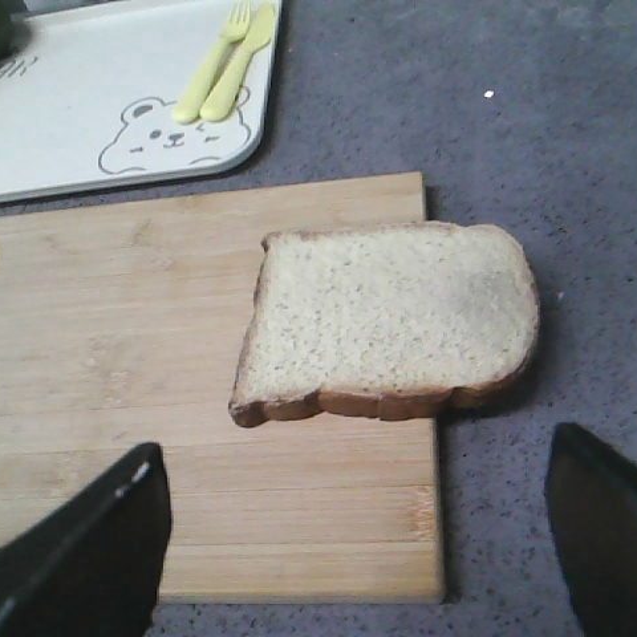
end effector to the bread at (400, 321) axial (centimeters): 18.2
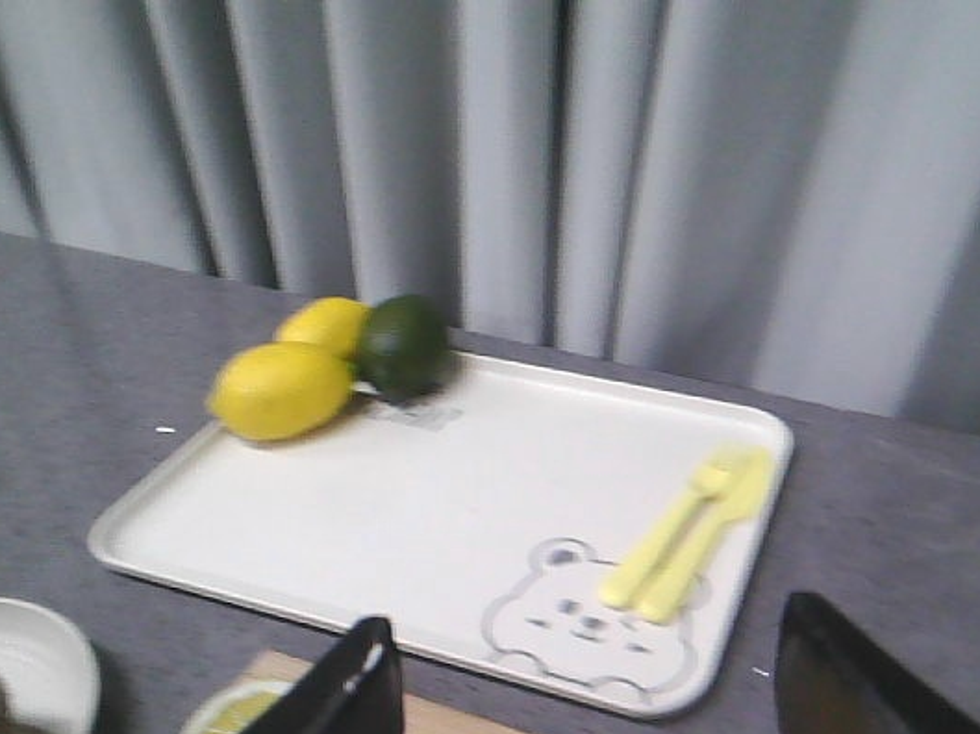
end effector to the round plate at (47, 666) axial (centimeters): 28.6
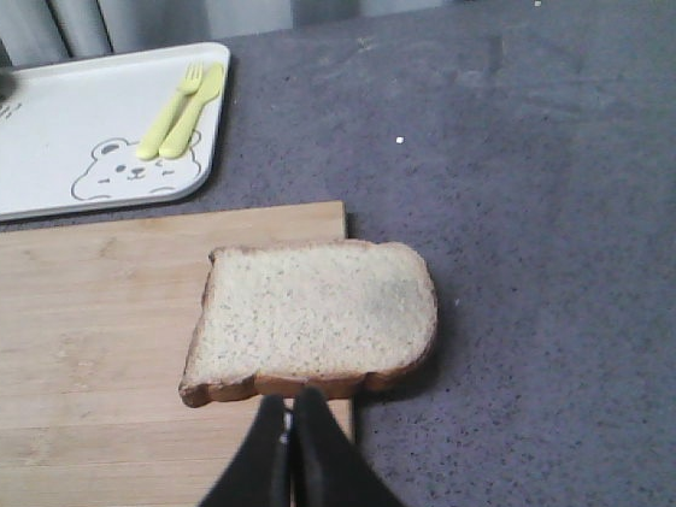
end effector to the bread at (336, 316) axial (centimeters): 20.4
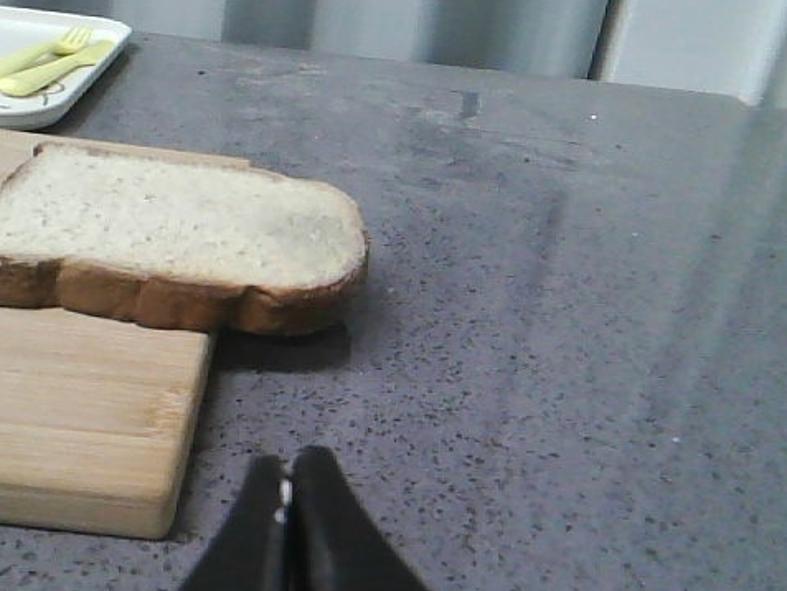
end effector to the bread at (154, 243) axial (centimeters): 16.4
